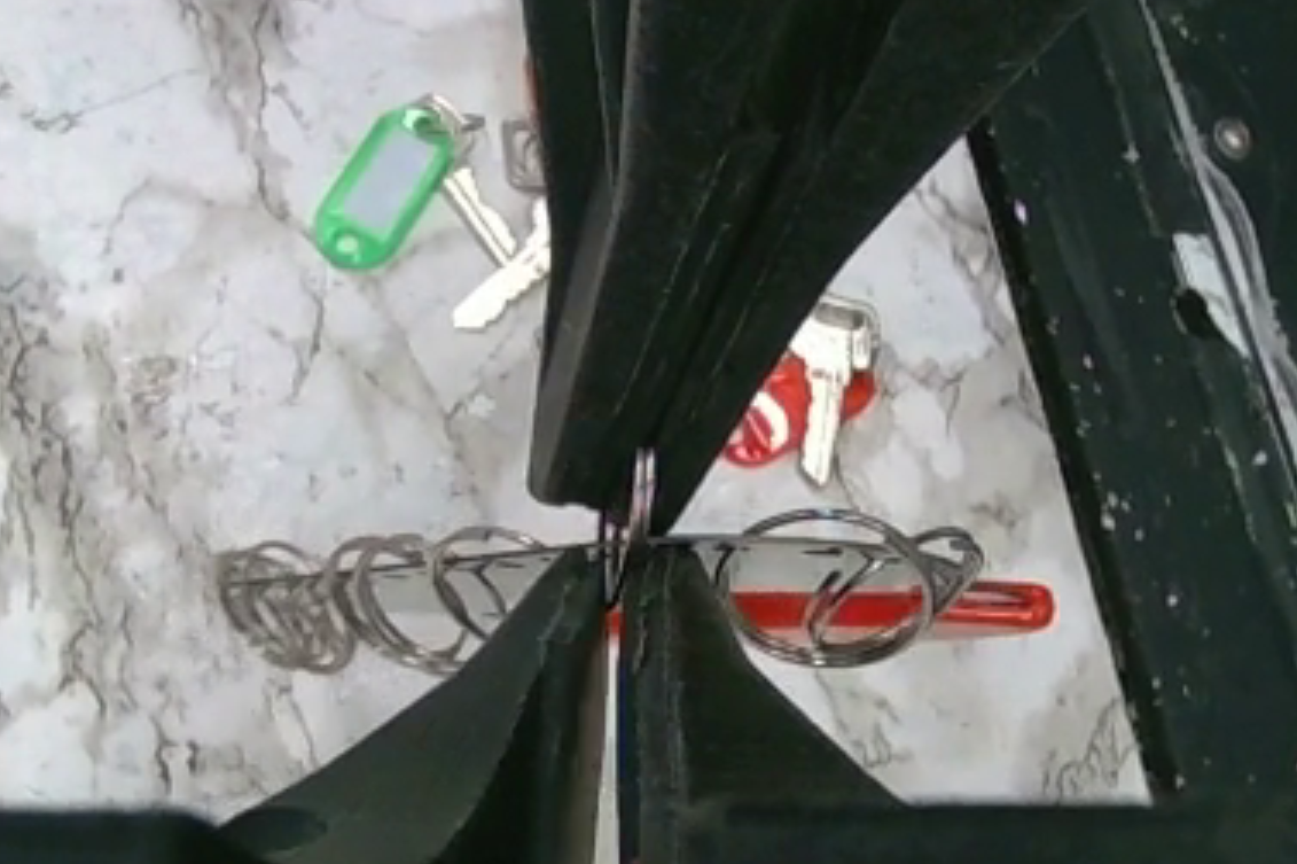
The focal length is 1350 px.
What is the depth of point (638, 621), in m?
0.120
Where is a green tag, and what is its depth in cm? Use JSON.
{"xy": [387, 184], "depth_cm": 35.2}
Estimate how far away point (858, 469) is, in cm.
35.4
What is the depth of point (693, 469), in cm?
13.9
